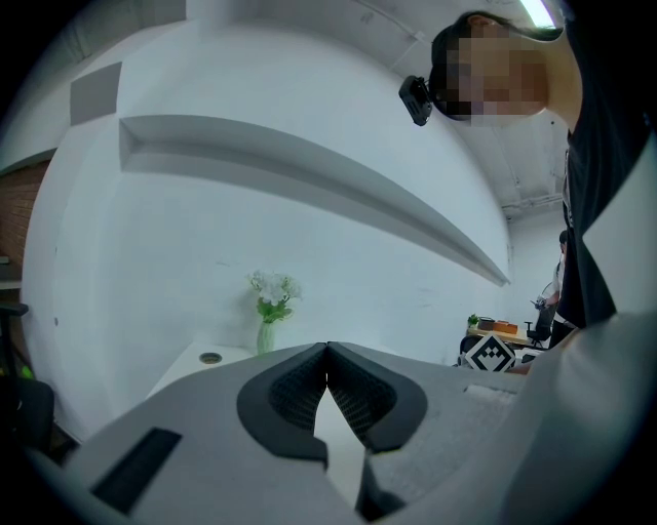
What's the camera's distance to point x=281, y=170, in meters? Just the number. 0.567
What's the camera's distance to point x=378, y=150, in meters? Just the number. 0.573
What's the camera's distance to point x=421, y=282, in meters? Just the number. 0.862
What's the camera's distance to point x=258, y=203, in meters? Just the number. 0.526
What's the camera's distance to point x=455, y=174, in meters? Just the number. 0.934
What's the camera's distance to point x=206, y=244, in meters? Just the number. 0.449
